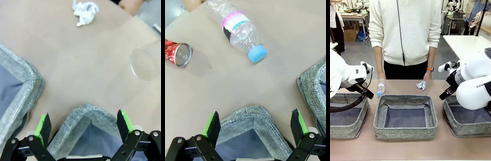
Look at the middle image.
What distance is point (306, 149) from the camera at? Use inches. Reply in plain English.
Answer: Point (306, 149) has a depth from the camera of 3 in.
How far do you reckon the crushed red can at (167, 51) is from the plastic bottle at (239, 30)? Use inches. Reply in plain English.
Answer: Going straight from the crushed red can at (167, 51) to the plastic bottle at (239, 30) covers 6 in.
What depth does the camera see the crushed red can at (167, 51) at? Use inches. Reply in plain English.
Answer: Looking through the camera, the crushed red can at (167, 51) is about 9 in away.
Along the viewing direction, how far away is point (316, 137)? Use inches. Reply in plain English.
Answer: Measured from the camera, point (316, 137) is 3 in away.
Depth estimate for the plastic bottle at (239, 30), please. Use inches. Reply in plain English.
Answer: Relative to the camera, the plastic bottle at (239, 30) sits at a depth of 8 in.
